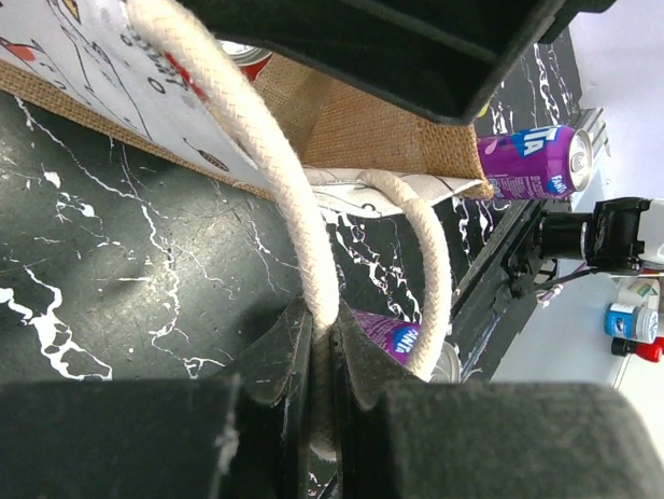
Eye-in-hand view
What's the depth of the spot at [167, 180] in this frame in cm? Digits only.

24.8

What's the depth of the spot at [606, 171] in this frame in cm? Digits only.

74.7

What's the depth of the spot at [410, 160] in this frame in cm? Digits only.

21.1

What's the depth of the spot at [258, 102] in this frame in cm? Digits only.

9.9

